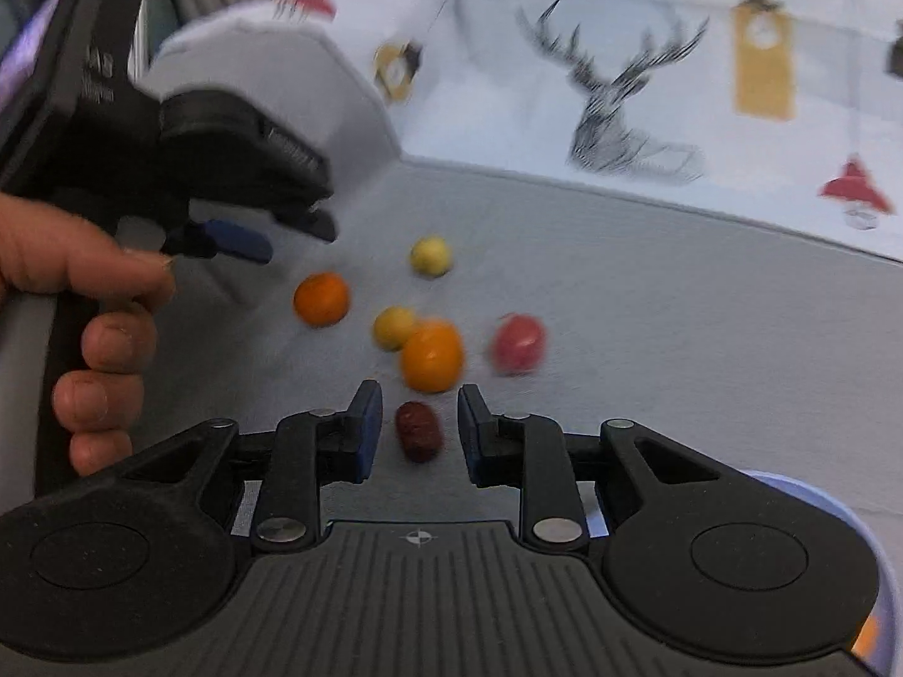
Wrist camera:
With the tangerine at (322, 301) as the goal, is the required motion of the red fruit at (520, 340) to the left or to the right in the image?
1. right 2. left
2
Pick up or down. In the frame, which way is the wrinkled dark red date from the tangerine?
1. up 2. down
2
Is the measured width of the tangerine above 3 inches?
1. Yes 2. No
2
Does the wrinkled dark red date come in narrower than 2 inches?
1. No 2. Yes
2
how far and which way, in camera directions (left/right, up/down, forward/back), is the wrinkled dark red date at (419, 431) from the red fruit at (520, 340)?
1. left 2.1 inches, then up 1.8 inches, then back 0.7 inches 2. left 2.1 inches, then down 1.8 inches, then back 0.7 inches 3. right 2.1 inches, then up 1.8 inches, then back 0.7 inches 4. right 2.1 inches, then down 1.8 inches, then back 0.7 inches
2
